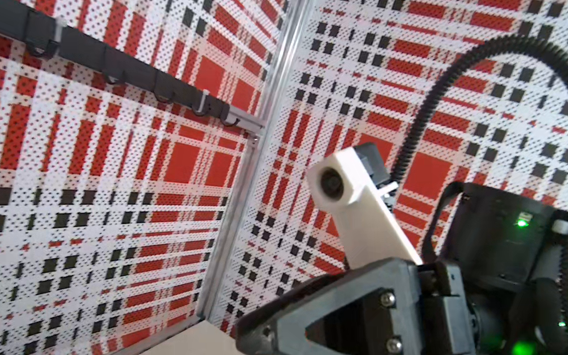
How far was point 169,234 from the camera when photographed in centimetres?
67.1

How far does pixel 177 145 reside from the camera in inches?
23.90

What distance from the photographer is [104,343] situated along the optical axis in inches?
23.45

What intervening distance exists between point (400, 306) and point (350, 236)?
0.222 ft

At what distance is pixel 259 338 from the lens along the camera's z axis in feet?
0.52

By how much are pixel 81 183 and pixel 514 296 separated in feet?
1.66

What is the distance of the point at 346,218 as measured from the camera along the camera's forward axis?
0.742 ft

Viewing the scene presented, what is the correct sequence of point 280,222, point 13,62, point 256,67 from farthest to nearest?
point 280,222 > point 256,67 > point 13,62

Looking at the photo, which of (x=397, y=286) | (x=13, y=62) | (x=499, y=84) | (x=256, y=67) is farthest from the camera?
(x=256, y=67)

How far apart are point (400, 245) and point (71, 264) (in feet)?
1.65

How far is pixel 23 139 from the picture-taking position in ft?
1.28

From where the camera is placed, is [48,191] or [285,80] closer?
[48,191]

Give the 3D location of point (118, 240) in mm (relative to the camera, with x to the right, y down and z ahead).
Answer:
(-282, 103, 563)

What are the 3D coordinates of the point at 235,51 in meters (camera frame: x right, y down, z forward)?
(-0.090, -0.212, 0.656)

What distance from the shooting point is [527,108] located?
24.33 inches

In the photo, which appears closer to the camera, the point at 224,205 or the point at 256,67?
the point at 256,67

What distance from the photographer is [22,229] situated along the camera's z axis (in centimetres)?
42.2

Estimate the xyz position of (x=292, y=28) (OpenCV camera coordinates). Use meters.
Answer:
(0.017, -0.292, 0.775)

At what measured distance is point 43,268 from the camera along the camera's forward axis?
1.527ft

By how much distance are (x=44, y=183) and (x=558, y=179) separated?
31.07 inches

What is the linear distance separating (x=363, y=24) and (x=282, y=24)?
0.551 feet

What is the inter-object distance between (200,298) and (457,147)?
65.3 centimetres

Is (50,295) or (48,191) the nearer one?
(48,191)
